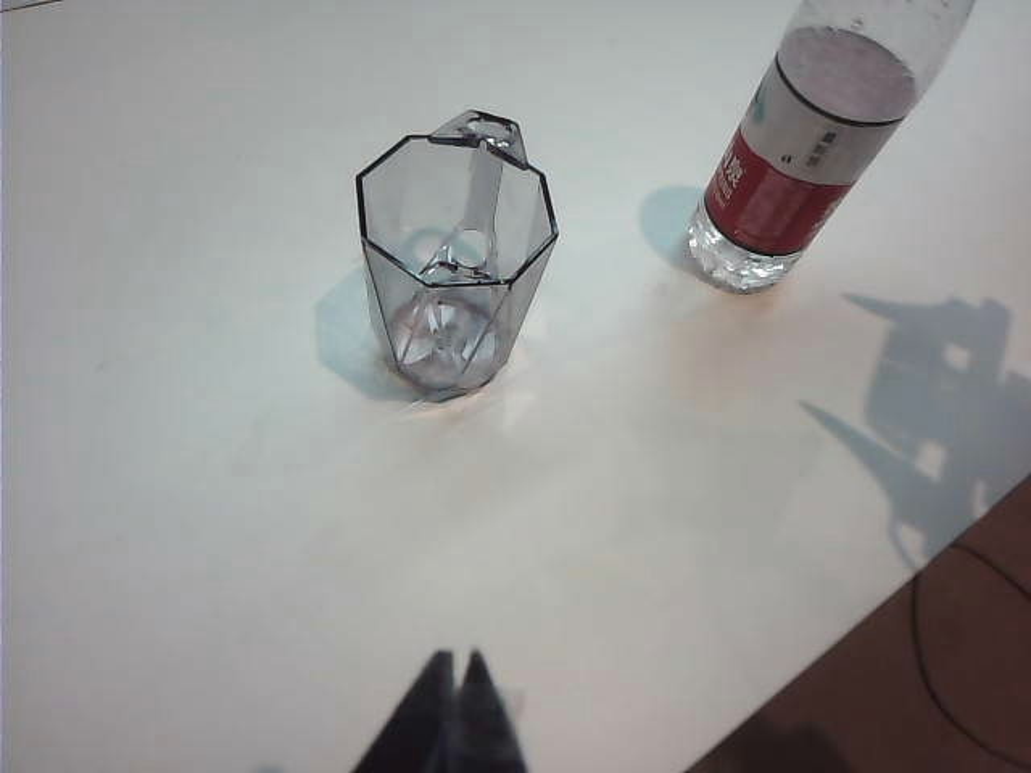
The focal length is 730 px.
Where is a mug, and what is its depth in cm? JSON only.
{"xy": [455, 258], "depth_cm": 37.7}
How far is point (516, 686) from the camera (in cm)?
30.5
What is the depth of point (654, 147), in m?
0.473
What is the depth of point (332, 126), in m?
0.436
